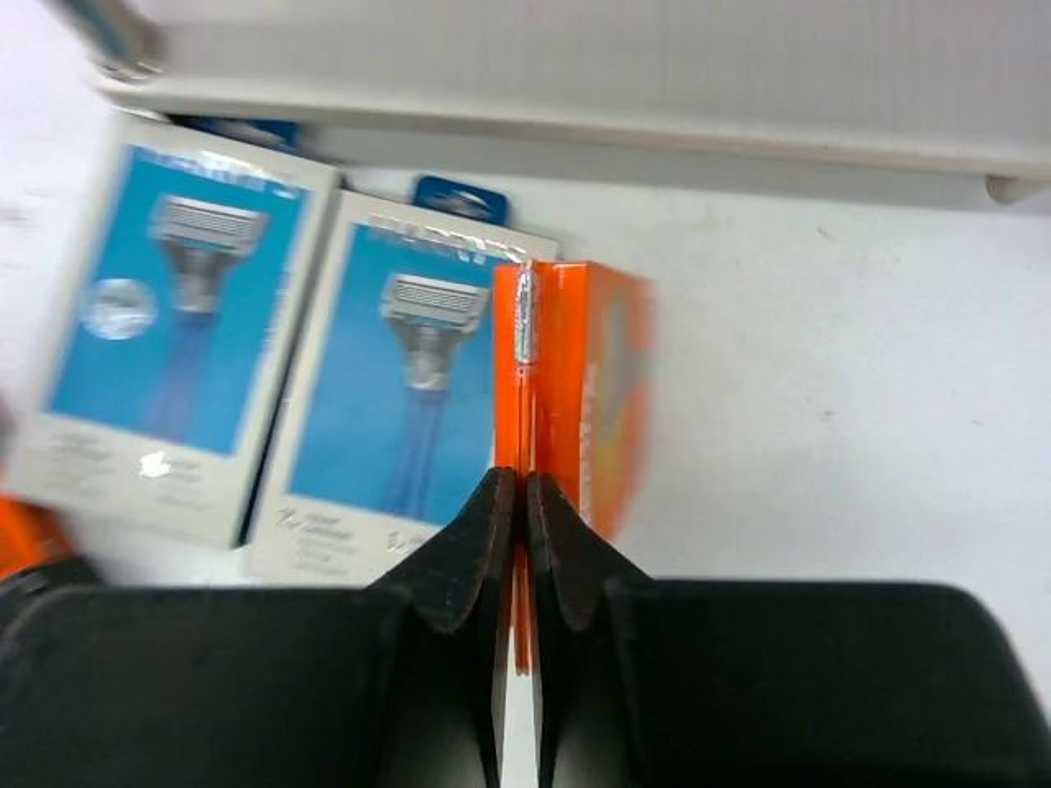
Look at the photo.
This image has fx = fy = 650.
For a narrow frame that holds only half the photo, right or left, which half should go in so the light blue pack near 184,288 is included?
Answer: left
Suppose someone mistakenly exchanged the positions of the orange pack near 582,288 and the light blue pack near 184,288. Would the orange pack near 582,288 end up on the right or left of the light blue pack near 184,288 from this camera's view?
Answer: left
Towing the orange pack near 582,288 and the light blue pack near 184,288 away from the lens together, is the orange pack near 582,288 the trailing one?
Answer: yes
